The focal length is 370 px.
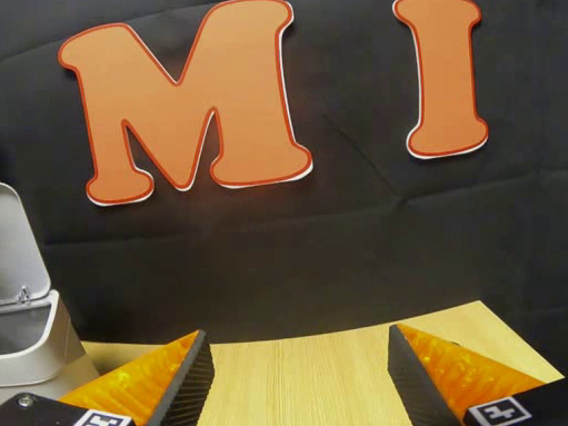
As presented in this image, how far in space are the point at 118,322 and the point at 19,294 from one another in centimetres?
23.2

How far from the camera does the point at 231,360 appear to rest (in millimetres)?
530

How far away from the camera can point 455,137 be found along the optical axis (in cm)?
43.4

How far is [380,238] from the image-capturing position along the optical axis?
49.2 centimetres

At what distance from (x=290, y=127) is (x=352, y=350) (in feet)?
1.27

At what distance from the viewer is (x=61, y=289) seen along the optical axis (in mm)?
517

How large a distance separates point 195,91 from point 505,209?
0.49 metres

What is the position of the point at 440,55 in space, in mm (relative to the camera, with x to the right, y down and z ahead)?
(206, -228, 389)

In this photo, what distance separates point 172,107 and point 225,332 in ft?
1.30

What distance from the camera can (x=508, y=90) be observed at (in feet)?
1.34

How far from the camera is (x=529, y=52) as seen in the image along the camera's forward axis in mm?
385

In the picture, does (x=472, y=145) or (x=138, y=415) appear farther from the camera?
(x=472, y=145)

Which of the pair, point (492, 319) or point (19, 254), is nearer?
point (19, 254)

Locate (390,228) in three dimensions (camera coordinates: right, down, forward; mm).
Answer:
(150, 27, 486)

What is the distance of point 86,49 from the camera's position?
367 millimetres

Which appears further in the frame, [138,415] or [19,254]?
[19,254]

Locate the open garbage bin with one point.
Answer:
[0, 343]

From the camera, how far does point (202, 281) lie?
0.51m
